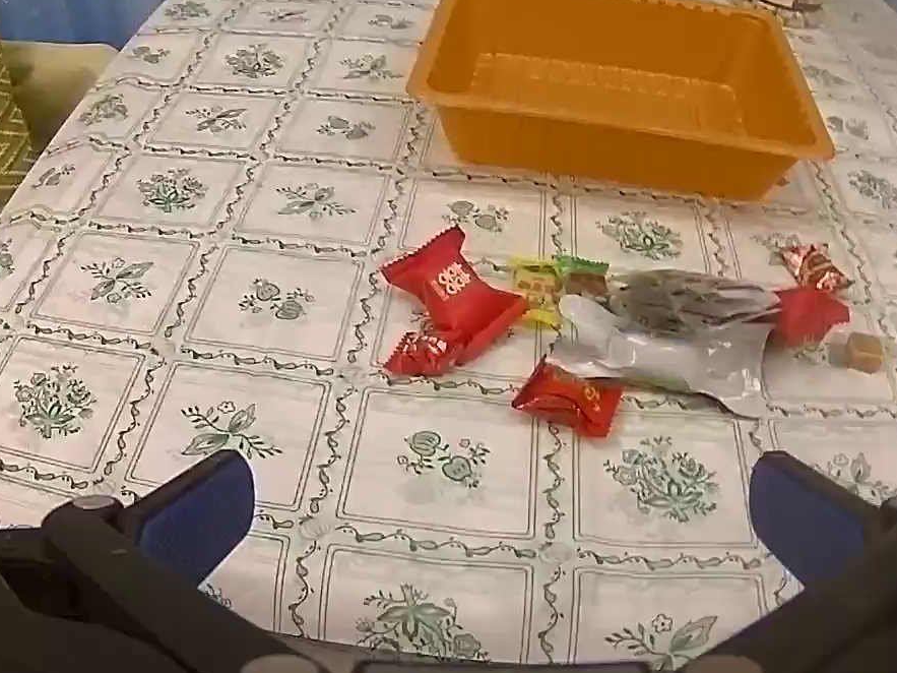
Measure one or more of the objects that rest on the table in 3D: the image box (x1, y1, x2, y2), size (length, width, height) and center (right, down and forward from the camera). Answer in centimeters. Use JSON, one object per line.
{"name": "red candy packet", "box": [511, 358, 624, 438], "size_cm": [4.6, 2.8, 1.7], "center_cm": [5.7, 3.0, 35.9]}
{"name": "red candy packet", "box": [383, 331, 456, 376], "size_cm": [3.4, 1.6, 1.8], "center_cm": [-1.3, 0.8, 37.5]}
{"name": "silver snack packet", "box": [549, 295, 771, 418], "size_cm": [11.4, 3.0, 2.5], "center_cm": [10.8, 1.2, 37.1]}
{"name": "red candy packet", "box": [381, 226, 528, 363], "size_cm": [6.6, 4.4, 2.9], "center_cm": [0.2, -2.3, 39.6]}

